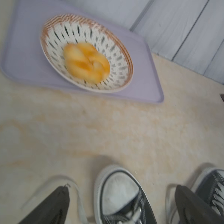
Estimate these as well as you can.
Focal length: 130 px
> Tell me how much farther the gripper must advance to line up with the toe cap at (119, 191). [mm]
roughly 64 mm
